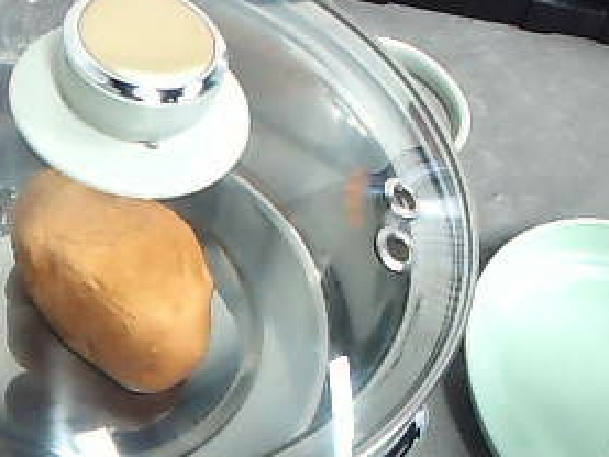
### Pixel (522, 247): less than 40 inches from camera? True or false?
True

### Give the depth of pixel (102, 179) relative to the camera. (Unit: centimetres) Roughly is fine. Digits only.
28

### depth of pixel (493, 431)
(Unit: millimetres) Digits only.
455

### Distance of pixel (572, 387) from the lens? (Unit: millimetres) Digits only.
501

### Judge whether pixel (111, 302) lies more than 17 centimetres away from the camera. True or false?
True

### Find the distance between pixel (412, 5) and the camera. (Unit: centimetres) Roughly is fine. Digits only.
65

